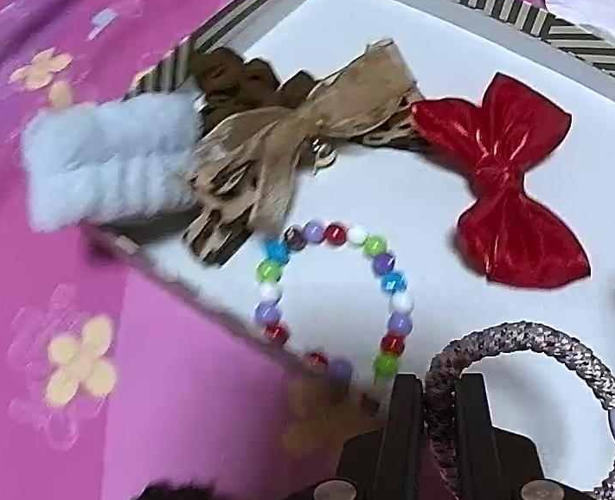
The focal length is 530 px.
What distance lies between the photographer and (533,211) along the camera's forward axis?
215mm

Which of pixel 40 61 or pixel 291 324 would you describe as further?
pixel 40 61

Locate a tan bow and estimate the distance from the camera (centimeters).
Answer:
(277, 145), 21.2 centimeters

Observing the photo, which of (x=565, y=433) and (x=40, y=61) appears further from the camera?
(x=40, y=61)

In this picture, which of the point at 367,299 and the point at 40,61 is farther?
the point at 40,61

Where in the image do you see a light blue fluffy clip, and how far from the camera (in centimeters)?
[112, 167], 18.7 centimeters

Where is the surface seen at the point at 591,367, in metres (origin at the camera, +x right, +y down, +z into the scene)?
(0.071, 0.030, 0.119)

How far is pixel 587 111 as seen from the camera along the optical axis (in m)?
0.26

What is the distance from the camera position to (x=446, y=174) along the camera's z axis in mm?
245

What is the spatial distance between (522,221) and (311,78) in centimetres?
11.6

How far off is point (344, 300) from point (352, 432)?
0.05 meters

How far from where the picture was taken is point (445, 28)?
29.6 centimetres

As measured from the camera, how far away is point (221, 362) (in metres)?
0.21

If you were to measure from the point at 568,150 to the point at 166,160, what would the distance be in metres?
0.20

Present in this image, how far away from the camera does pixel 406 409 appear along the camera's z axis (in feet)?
0.33

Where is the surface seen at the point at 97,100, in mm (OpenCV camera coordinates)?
(-123, -82, 279)

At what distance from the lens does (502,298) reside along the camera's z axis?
0.21 meters

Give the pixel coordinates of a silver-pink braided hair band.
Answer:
[545, 375]

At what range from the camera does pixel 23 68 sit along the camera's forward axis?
301 millimetres

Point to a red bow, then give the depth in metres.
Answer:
(506, 184), 0.218 metres

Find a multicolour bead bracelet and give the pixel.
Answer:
(337, 297)

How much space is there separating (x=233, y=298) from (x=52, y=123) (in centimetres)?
10.1
